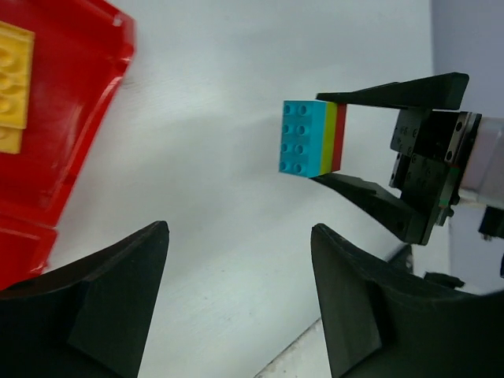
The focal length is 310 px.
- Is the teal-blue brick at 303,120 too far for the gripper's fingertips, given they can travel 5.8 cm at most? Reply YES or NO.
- YES
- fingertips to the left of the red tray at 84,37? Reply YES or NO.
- NO
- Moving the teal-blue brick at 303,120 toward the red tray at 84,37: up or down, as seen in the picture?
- up
